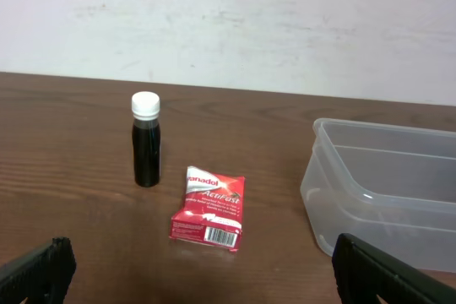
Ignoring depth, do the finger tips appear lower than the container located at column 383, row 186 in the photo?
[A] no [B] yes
B
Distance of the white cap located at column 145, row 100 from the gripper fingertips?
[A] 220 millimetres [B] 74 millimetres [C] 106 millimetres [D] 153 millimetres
A
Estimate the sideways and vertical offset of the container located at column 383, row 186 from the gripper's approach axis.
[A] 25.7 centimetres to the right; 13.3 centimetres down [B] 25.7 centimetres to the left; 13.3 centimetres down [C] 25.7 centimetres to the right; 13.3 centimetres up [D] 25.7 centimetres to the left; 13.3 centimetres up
A
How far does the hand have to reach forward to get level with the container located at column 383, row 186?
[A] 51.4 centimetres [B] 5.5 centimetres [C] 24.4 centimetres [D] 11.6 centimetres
C
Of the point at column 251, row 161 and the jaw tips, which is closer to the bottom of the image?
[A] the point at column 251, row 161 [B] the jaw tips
B
